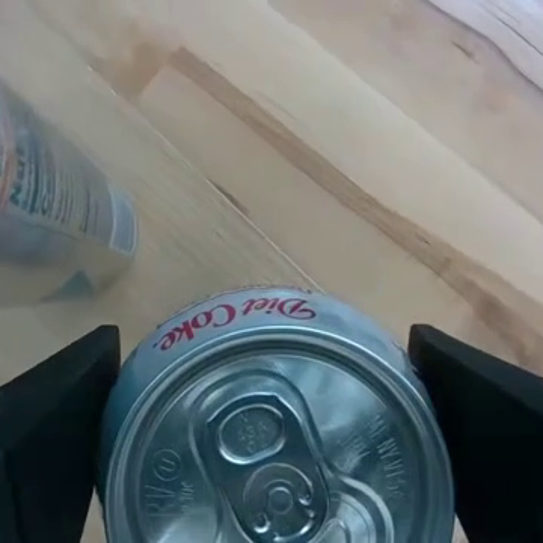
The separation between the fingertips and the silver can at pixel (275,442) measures 3.1 cm.
